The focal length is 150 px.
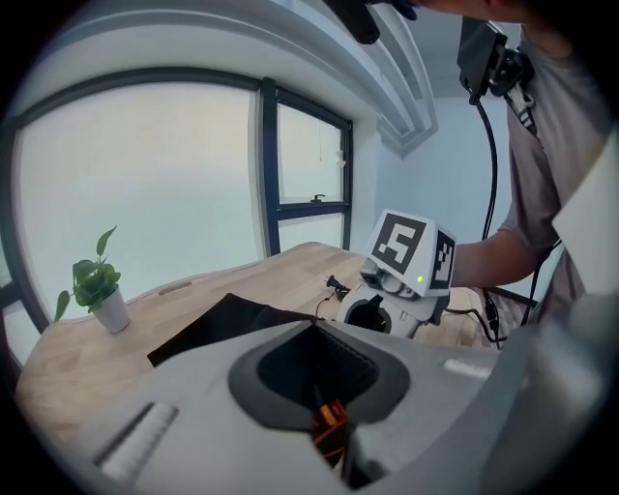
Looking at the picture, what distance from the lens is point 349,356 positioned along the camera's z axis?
0.070m

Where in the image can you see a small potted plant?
[97, 290]

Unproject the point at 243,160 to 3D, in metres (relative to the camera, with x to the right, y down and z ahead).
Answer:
(-0.401, -0.518, 0.727)

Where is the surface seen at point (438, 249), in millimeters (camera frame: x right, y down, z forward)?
(107, 0, 100)

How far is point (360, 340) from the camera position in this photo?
0.073 m

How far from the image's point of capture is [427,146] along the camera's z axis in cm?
135.9

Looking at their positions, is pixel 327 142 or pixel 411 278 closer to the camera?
pixel 411 278

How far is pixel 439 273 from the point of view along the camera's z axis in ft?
0.337

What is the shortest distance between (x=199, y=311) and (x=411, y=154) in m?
2.490

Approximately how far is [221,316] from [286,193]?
2.917ft

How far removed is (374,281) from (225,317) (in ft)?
1.037

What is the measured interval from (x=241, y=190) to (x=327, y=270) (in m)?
0.685

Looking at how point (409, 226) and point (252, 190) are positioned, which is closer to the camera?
point (409, 226)

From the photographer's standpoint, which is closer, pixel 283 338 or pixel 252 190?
pixel 283 338

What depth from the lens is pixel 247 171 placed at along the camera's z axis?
76.3 centimetres

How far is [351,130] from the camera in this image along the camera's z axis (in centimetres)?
115.0

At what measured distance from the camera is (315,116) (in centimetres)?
90.3

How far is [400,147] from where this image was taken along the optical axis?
5.089 ft
